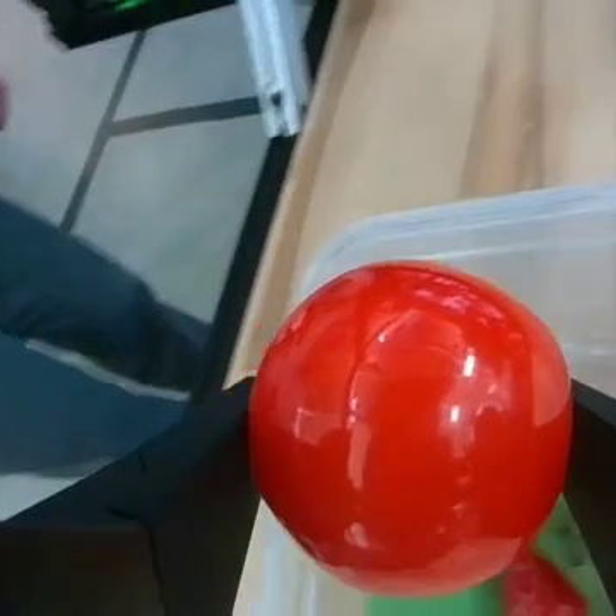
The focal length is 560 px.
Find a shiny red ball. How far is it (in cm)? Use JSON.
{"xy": [408, 425], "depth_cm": 7.7}
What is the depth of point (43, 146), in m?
2.235
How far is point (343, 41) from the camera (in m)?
0.305
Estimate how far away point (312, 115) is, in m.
0.295
